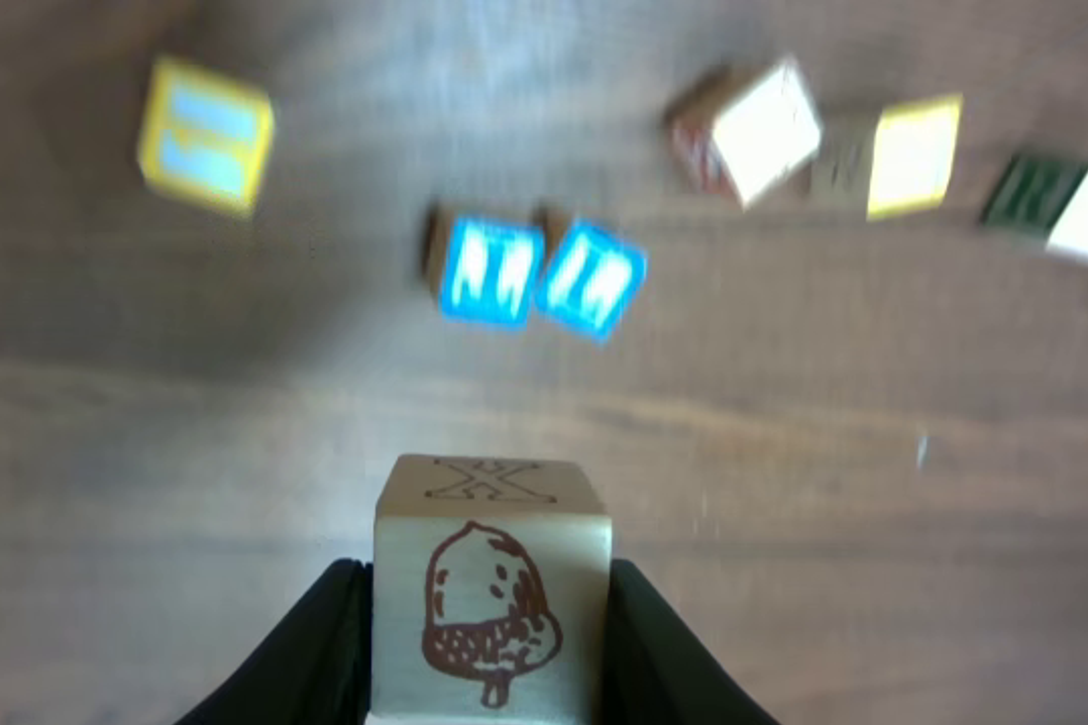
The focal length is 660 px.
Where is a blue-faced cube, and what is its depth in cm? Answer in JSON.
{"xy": [487, 251], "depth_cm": 20.2}
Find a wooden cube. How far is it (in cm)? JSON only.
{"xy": [747, 122], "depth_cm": 20.1}
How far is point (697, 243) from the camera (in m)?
0.249
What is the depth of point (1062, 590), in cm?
38.2
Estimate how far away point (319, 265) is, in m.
0.227
